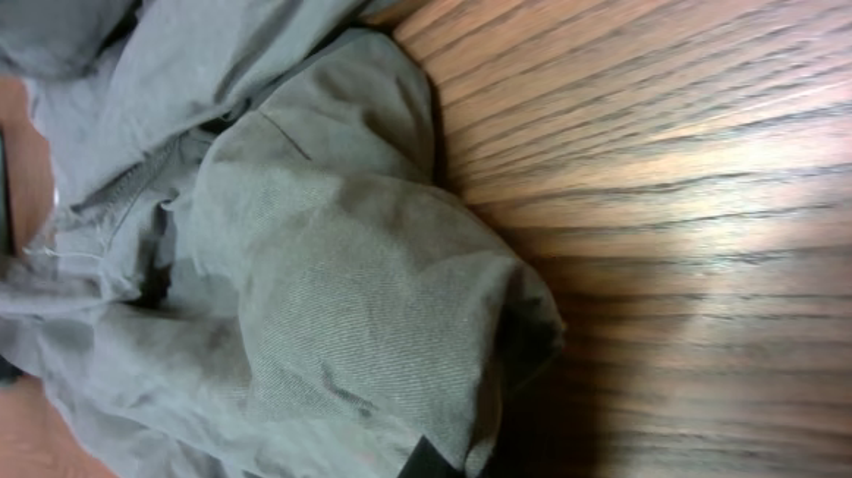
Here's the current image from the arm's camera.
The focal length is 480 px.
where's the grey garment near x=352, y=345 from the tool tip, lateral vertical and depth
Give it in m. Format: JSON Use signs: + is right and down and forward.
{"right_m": -0.023, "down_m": -0.014, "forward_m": 0.011}

